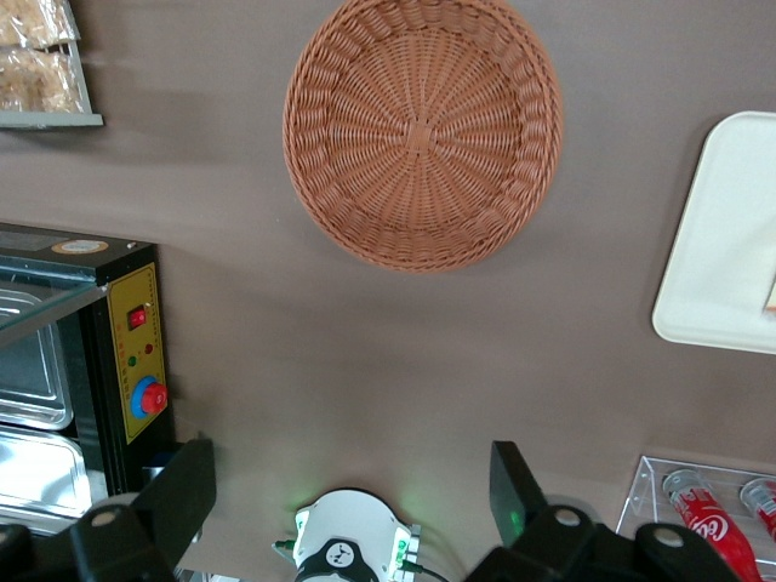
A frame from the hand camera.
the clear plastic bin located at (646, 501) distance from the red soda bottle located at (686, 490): 7.2 cm
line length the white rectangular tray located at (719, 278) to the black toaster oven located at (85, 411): 79.3 cm
